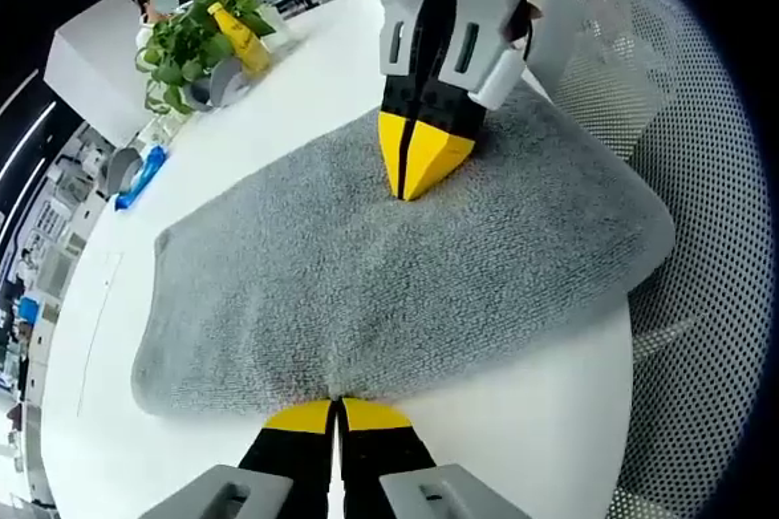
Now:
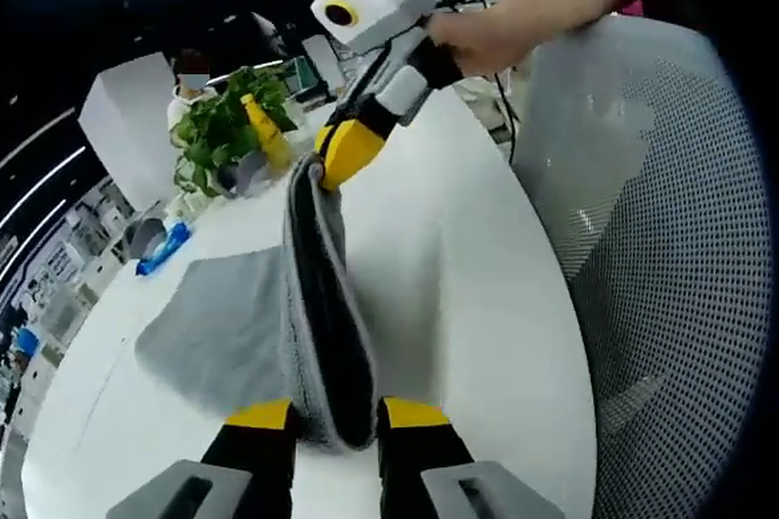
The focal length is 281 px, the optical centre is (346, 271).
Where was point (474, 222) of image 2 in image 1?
hidden
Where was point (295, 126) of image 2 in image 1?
[273, 30]
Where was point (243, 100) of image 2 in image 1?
[211, 10]
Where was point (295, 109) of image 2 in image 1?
[271, 14]
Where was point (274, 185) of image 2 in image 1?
[253, 90]
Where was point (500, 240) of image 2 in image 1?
hidden
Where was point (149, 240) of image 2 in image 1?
[124, 172]
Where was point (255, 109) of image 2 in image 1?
[225, 17]
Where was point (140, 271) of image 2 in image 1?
[119, 205]
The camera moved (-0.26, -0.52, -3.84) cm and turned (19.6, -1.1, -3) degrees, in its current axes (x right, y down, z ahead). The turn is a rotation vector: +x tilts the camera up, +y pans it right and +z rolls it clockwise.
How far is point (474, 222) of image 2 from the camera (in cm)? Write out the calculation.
In image 1: hidden, so can't triangulate
Depth by eye ≈ 23.0 cm
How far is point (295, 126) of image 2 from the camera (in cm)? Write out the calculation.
In image 1: (273, 30)
Lens distortion: too large to triangulate
Depth by eye ≈ 65.3 cm
